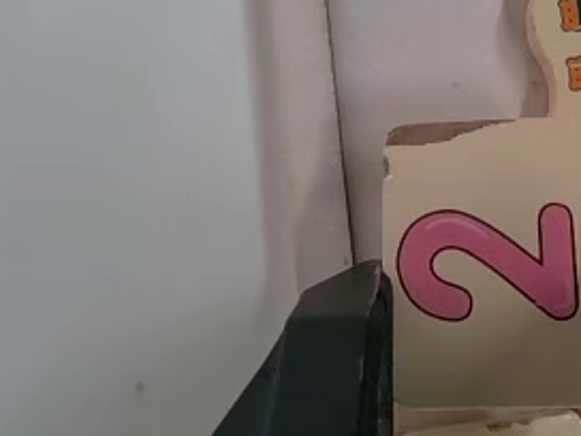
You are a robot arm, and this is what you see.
Tell me if the surface at (x=35, y=13) is nearer to the camera than 30 centimeters.
[A] Yes
[B] No
Answer:
A
What's the z-distance of the surface at (x=460, y=204) from the camera?
[A] 14.7 centimeters
[B] 22.4 centimeters
[C] 9.6 centimeters
Answer:
C
What is the distance between the camera and the surface at (x=268, y=180)?
[A] 11.9 centimeters
[B] 8.1 centimeters
[C] 5.5 centimeters
Answer:
A
From where this photo was taken, how far away is the surface at (x=424, y=413)?
[A] 16.2 centimeters
[B] 23.5 centimeters
[C] 11.2 centimeters
Answer:
C
